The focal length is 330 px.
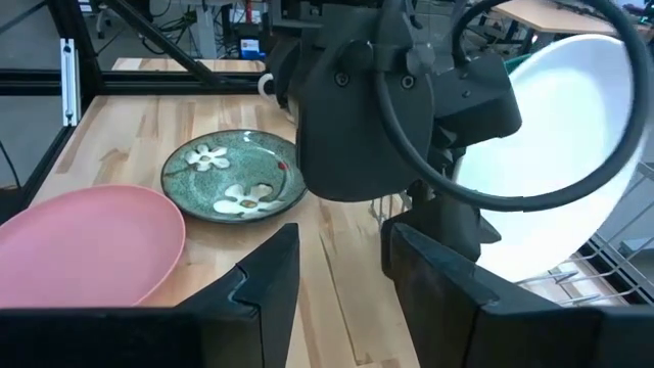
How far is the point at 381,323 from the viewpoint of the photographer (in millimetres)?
355

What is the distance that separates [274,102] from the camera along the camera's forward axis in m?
0.70

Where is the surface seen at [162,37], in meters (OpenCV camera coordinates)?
(-0.304, -0.272, 0.618)

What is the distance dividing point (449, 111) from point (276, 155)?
0.37 m

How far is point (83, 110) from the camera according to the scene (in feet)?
1.98

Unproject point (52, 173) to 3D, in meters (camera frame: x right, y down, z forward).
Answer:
(-0.390, -0.014, 0.471)

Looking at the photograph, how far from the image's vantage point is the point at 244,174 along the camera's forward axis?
50.2 centimetres

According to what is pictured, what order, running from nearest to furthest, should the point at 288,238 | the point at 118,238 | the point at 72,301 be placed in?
the point at 288,238
the point at 72,301
the point at 118,238

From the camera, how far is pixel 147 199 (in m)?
0.42

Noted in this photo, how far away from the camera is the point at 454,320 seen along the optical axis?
0.07m

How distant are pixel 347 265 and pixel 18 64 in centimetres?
74.6

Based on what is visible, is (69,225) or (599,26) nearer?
(69,225)

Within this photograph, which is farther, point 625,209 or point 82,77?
point 82,77

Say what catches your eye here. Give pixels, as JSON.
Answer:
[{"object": "white bowl", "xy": [557, 153]}]

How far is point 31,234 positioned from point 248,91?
46.0 centimetres

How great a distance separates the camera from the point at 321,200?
0.49m

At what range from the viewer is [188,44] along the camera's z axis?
1.99 m

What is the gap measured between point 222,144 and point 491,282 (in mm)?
523
